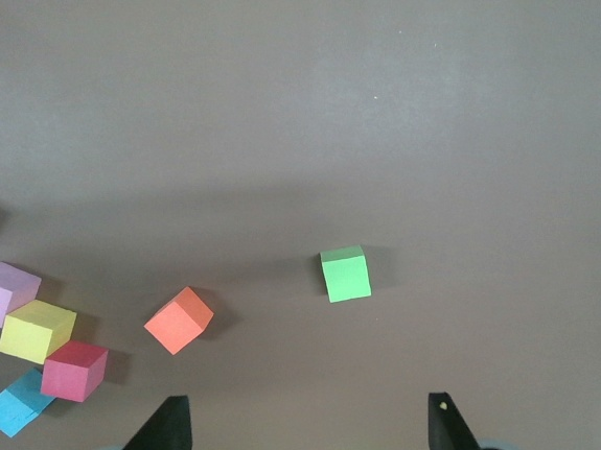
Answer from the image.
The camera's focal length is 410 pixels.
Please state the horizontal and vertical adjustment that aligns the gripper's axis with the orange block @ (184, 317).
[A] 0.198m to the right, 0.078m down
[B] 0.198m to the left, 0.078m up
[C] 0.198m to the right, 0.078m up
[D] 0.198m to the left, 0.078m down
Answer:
[D]
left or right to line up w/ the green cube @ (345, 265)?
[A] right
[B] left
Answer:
[A]
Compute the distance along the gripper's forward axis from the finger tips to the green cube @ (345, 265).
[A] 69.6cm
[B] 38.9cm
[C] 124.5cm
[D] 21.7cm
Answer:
[B]
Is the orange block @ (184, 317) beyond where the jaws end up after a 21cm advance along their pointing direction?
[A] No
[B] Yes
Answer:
[B]
